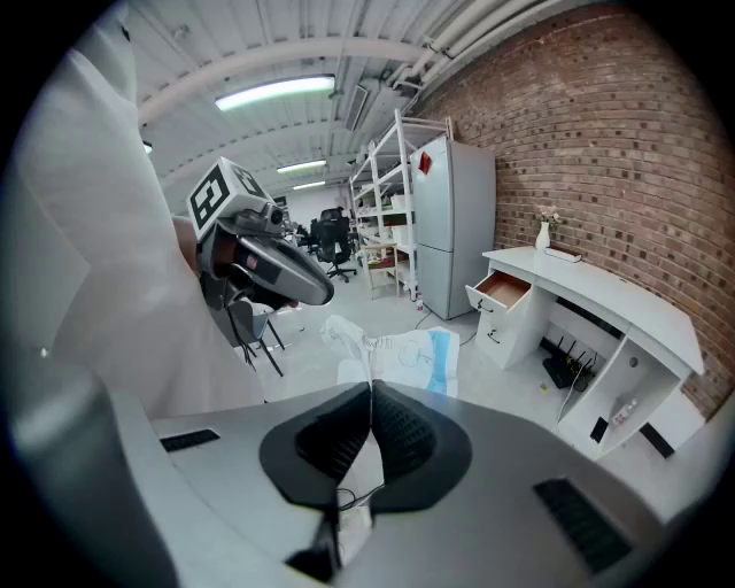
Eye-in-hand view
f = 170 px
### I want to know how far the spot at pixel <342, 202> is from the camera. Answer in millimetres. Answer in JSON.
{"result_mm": 5980}

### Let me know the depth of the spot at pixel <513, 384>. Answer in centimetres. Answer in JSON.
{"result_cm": 96.5}

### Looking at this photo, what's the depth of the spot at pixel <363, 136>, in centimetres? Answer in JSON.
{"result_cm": 381.0}

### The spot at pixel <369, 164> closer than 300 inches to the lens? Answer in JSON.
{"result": true}

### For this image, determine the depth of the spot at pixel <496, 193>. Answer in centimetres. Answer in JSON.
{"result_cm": 138.0}

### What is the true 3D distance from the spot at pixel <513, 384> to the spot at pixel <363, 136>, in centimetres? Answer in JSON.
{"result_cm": 582.5}

